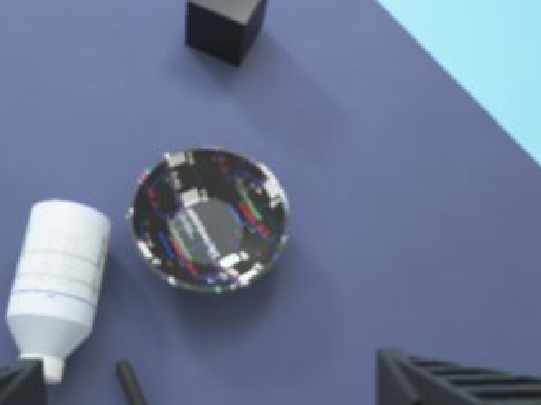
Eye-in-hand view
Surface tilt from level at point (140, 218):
47 deg
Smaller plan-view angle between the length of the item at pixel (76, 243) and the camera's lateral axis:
87 deg
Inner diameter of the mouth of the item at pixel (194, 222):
11.9 cm
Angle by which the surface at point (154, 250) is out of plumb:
44 deg
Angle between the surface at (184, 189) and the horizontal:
42 deg
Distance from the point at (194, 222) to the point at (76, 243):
10.9 cm
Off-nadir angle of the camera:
28 deg
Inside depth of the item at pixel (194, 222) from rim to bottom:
3.0 cm
